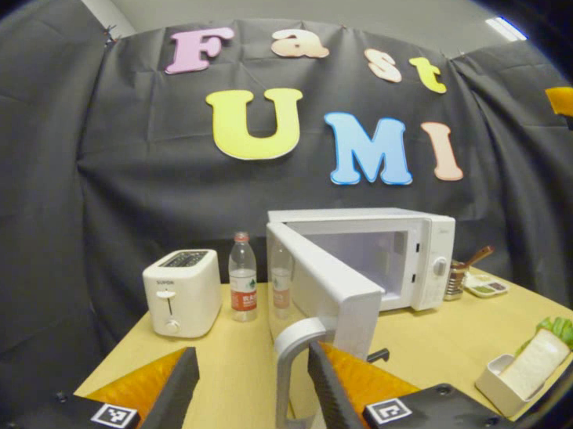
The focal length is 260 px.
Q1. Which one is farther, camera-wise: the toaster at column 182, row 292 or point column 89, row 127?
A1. point column 89, row 127

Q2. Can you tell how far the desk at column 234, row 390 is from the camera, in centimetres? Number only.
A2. 31.2

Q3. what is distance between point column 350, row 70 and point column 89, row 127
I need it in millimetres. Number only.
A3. 1119

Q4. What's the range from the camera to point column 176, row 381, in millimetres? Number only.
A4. 85

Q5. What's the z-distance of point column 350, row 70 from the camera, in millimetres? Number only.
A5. 922

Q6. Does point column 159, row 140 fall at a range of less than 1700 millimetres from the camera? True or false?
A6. true

